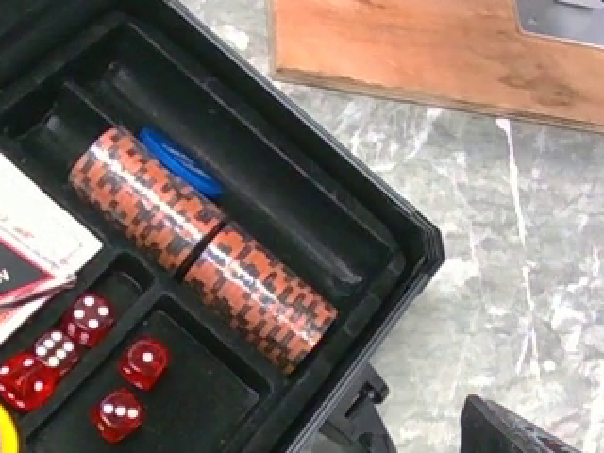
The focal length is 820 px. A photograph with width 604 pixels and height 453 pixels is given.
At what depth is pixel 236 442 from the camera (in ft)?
1.167

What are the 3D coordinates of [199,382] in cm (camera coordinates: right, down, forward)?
(-4.9, 7.4, 37.7)

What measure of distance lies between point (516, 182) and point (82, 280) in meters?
0.284

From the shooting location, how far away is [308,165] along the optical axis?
0.421 m

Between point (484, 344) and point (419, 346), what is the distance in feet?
0.135

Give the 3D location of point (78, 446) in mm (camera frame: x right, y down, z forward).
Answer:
(-98, 96, 344)

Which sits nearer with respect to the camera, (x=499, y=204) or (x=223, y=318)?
(x=223, y=318)

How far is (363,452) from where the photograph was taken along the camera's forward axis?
395mm

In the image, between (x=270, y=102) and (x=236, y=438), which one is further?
(x=270, y=102)

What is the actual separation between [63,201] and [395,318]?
0.165 meters

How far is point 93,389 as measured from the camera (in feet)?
1.168

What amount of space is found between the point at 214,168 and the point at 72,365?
132mm

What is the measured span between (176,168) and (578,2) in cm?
33.2

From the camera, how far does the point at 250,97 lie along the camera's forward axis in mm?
422

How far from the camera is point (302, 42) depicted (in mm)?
491

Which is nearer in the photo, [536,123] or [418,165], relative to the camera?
[418,165]

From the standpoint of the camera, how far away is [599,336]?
491 mm

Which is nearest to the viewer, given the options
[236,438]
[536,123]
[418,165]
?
[236,438]

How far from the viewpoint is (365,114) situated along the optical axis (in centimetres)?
50.0

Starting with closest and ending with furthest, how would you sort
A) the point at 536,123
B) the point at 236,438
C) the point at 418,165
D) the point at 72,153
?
the point at 236,438
the point at 72,153
the point at 418,165
the point at 536,123

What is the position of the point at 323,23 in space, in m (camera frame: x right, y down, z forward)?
(0.012, -0.120, 0.503)

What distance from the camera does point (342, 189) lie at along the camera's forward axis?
42.1cm

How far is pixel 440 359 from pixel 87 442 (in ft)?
0.647
